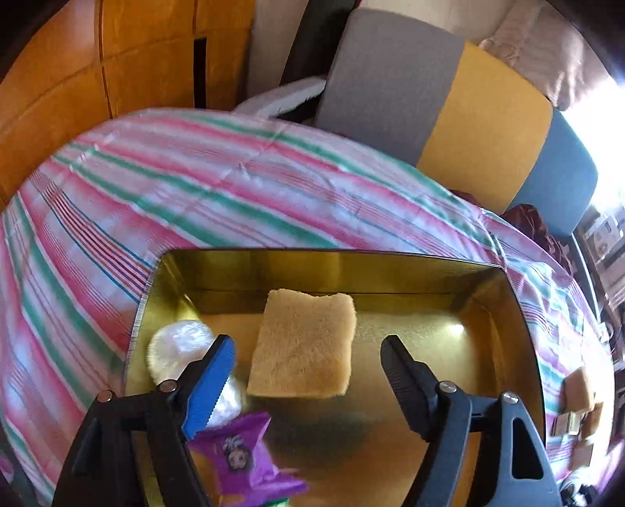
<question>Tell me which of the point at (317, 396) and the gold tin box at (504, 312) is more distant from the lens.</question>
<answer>the gold tin box at (504, 312)</answer>
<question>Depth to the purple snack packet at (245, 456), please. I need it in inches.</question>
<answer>~3.7 inches</answer>
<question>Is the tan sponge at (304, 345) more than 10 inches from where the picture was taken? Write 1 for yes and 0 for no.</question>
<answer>0</answer>
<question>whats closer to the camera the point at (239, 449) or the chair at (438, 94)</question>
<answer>the point at (239, 449)</answer>
